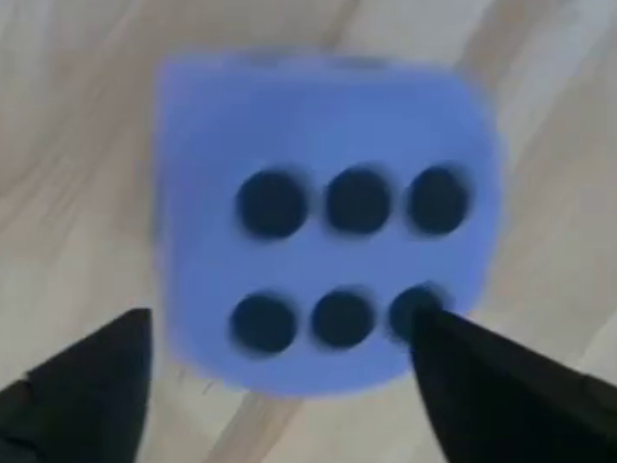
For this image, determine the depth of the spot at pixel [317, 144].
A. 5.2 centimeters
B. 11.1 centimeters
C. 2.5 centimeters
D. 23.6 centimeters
B. 11.1 centimeters
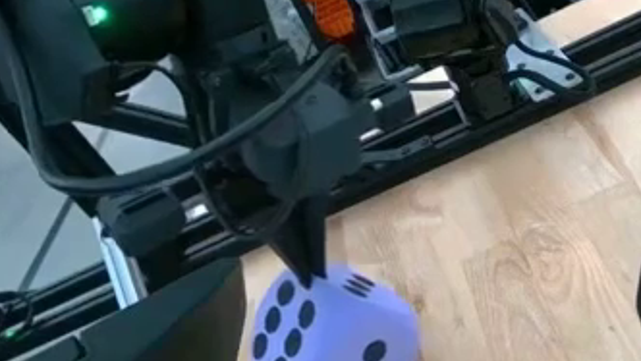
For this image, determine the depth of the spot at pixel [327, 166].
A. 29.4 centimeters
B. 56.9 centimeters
A. 29.4 centimeters
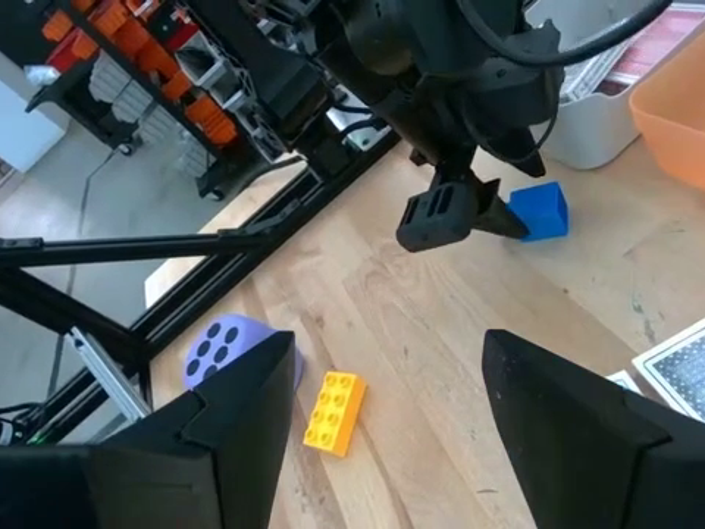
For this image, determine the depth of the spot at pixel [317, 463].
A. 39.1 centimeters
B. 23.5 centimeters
A. 39.1 centimeters
